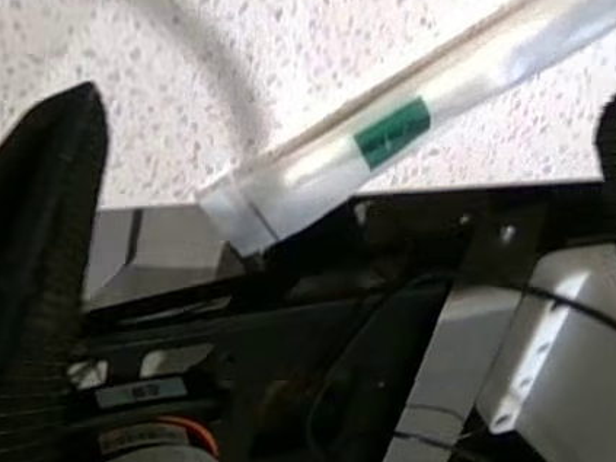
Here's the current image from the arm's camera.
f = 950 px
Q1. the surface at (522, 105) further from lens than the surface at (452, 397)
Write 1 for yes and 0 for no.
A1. 0

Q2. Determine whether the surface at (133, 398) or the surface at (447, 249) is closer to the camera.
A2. the surface at (133, 398)

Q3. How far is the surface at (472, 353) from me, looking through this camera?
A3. roughly 50.4 cm

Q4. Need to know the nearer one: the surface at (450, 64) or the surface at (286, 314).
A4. the surface at (450, 64)

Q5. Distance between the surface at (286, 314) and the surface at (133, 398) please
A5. roughly 7.8 cm

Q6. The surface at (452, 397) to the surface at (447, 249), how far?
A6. roughly 8.7 cm

